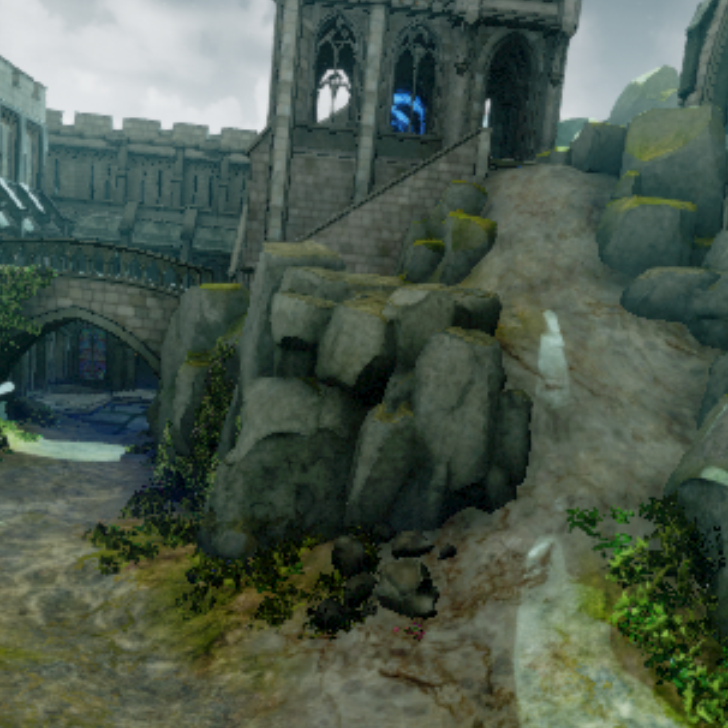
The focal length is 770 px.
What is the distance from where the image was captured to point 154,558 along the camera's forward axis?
1843cm

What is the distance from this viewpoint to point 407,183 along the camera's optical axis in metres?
29.1

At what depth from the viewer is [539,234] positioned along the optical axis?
2473cm

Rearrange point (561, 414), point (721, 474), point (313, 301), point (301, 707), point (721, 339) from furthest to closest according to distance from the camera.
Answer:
point (721, 339), point (313, 301), point (561, 414), point (721, 474), point (301, 707)

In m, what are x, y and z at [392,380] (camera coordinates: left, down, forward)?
(-0.66, 0.42, 17.76)

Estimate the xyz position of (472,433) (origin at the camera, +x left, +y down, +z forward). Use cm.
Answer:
(-228, 150, 1624)

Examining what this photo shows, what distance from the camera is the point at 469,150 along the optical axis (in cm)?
2910

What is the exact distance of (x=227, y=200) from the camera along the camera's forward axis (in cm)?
4937

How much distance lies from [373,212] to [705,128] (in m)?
11.4

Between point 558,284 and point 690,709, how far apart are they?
13647mm

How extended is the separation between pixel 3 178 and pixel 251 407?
86.2 ft

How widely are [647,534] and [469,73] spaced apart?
2185cm

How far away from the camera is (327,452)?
61.3 ft

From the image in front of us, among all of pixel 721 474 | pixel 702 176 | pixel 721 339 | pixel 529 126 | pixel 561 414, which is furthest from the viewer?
pixel 529 126

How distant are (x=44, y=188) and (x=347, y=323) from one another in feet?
106

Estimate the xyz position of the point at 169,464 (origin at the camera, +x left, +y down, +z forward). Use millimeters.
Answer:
(6551, 3432, 25588)

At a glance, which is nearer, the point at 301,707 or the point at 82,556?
the point at 301,707

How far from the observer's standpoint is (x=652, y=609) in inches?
533

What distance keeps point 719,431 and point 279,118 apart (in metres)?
21.2

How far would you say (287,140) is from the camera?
30544 millimetres

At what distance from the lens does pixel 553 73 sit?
1213 inches

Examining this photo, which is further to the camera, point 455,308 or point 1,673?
point 455,308

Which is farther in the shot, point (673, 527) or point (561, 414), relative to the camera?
point (561, 414)
